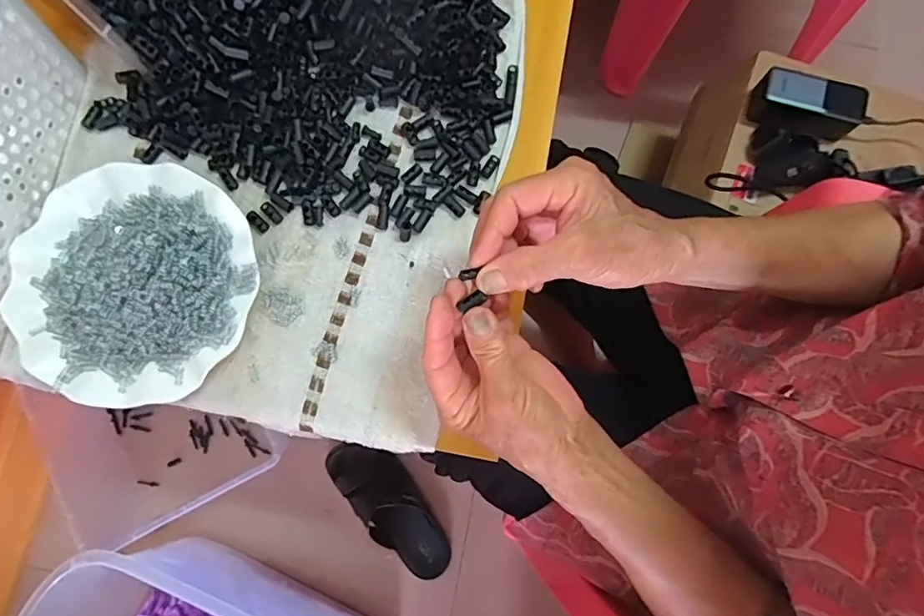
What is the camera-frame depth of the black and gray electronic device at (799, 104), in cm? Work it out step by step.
Edge pixels: (750, 92), (864, 119)
Actual span parallel to the image plane ~ 15.5 cm
Span in the image = sqrt((864 - 750)**2 + (119 - 92)**2) = 117 px
Focal length ~ 530 px
Depth = focal length * actual span / span in the image = 530 * 15.5 / 117 = 70.2 cm
